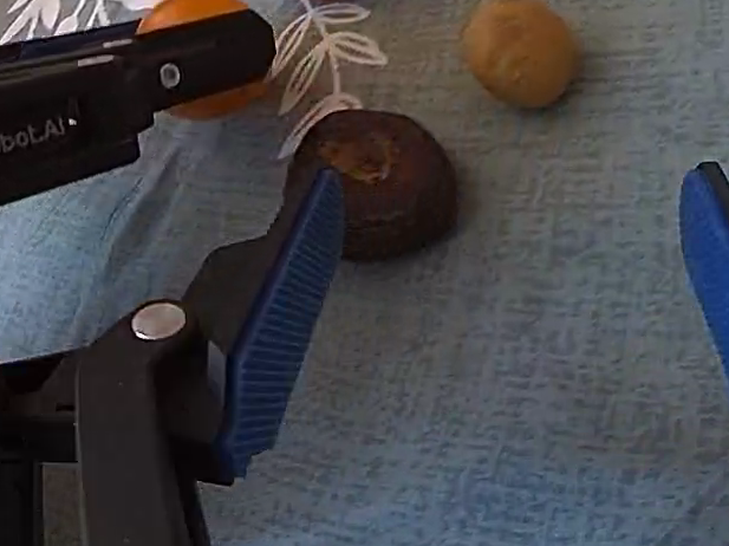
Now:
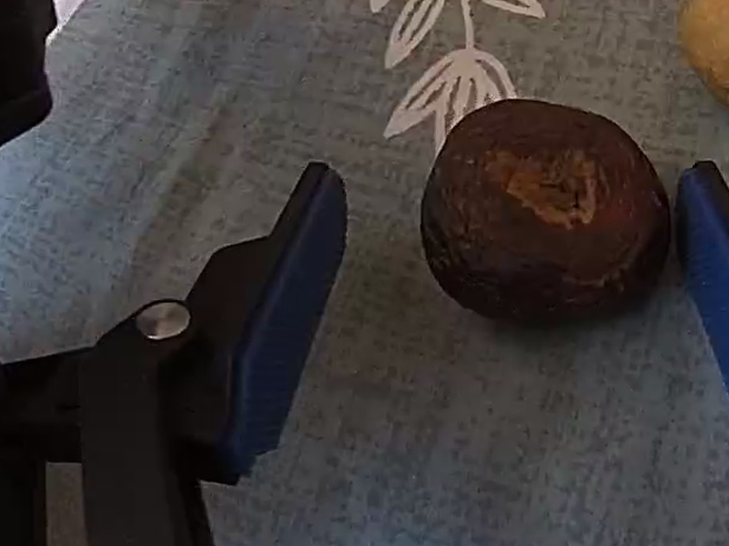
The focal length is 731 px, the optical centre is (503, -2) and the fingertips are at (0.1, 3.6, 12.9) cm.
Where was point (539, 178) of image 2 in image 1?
[353, 154]
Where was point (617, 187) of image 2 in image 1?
[407, 156]
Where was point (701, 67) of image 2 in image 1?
[477, 75]
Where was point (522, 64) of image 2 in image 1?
[371, 98]
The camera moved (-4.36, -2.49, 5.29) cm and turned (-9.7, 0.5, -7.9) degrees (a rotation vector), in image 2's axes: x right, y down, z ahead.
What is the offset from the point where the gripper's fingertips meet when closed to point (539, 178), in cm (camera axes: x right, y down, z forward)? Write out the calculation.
Match in image 1: (353, 154)
Lens distortion: small
Without the rotation = (353, 154) rotated by (9.7, -0.5, 7.9) degrees = (338, 7)
Parallax in x = 338 - 539 = -201 px
Pixels from centre = 338 - 503 = -165 px
Depth = (focal length · move right - pixels from centre · move ahead) / parallax = (731 · (-4.36) - (-165) · 5.29) / (-201) = (-3187.16 - (-872.85)) / (-201) = -2314.31 / (-201) = 11.5 cm
Right of the camera = (x - centre x) · depth / focal length = (539 - 503) · 11.5 / 731 = 0.6 cm
Down from the camera = (y - centre y) · depth / focal length = (178 - (-2)) · 11.5 / 731 = 2.8 cm
Offset = (right, down, depth) - fingertips = (0.6, 2.8, 11.5) - (0.1, 3.6, 12.9) = (0.5, -0.8, -1.4) cm
Would the fingertips close on that exact spot? maybe
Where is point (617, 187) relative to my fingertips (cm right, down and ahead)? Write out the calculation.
Match in image 1: (407, 156)
Lens distortion: small
Without the rotation = (407, 156) rotated by (9.7, -0.5, 7.9) degrees = (391, 16)
Parallax in x = 391 - 617 = -226 px
Pixels from centre = 391 - 503 = -112 px
Depth = (focal length · move right - pixels from centre · move ahead) / parallax = (731 · (-4.36) - (-112) · 5.29) / (-226) = (-3187.16 - (-592.48)) / (-226) = -2594.68 / (-226) = 11.5 cm
Right of the camera ≈ 1.9 cm
Down from the camera ≈ 3.1 cm
Offset = (right, down, depth) - fingertips = (1.9, 3.1, 11.5) - (0.1, 3.6, 12.9) = (1.8, -0.5, -1.4) cm
Would the fingertips close on that exact spot? yes
